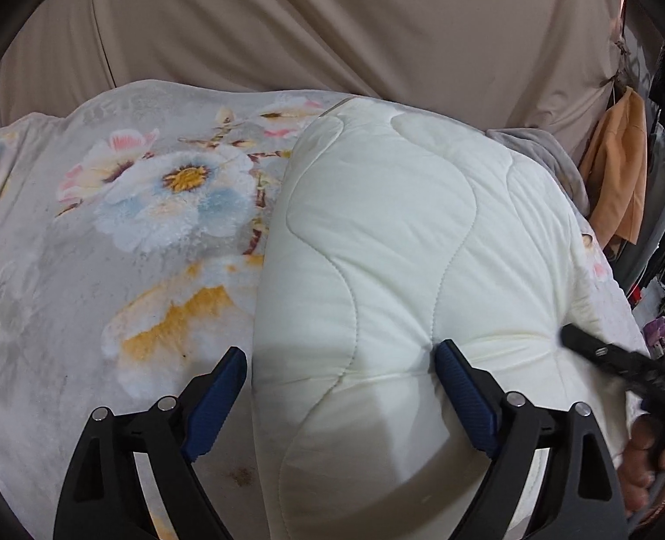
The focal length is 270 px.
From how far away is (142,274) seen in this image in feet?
0.67

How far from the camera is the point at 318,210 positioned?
126 millimetres

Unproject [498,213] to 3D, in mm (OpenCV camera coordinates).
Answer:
(98, -34, 135)

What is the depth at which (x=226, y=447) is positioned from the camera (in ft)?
0.44

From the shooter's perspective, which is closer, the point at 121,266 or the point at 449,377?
the point at 449,377

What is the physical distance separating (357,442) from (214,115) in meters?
0.55

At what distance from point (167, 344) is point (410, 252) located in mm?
180

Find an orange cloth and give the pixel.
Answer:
(616, 172)

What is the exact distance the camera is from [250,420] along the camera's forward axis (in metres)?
0.15

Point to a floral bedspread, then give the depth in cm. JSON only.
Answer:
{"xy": [121, 251], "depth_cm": 21.5}

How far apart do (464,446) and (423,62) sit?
0.63 meters

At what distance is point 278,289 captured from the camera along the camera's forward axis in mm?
114

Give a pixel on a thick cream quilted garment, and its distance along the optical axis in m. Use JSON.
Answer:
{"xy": [382, 251], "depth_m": 0.116}

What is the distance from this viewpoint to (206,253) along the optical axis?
0.23m

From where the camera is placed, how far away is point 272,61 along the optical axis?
405 millimetres

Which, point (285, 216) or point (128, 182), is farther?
point (128, 182)

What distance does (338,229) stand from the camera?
0.391ft

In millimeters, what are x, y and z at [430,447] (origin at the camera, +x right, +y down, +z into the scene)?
(35, 64, 77)

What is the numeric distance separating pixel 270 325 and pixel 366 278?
0.144ft

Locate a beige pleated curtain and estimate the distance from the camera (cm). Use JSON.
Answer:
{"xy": [339, 43], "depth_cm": 38.5}
